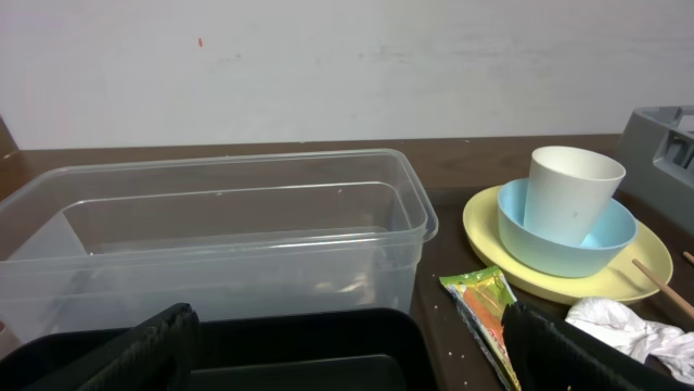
After a 0.27 metres push forward along its pointing axis, is the end effector still shy of the cup at (574, 193)? Reply YES or NO.
NO

Robot, how far forward along the gripper's axis is the blue bowl at (521, 232) from your fingertips? Give it in m.
around 0.200 metres

Gripper-frame vertical error to the tissue at (629, 327)? Give it in m.
down by 0.126 metres

How far forward is the plate at (488, 222), measured from the fingertips along where the gripper points? Give it in m.
around 0.270 metres

gripper has to go right for the tub at (218, 232)? Reply YES or NO.
NO

If the gripper were to line up with the tissue at (629, 327), would it shift left or right?
right

Gripper needs to go left or right to reach the blue bowl at (521, 232)?
right

Find the left/right offset of the wrapper at (483, 299) relative to the tips of the gripper. Give it in m.
right by 0.112 metres

